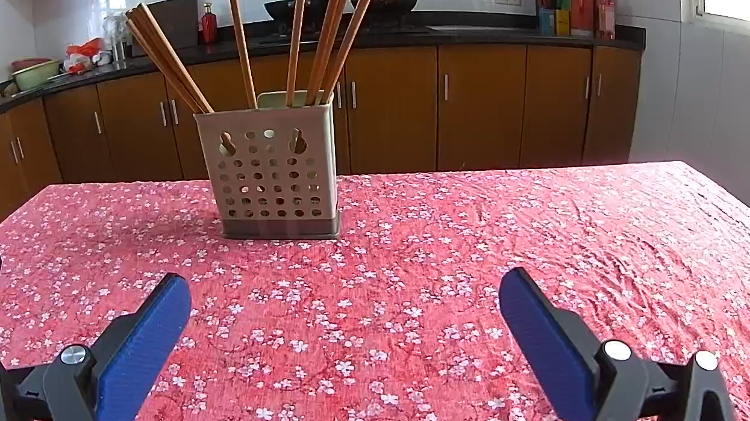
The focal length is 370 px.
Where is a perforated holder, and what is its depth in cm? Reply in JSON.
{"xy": [271, 158], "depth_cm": 34.4}
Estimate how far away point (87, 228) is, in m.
0.404
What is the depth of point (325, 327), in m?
0.264
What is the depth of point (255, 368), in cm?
22.7
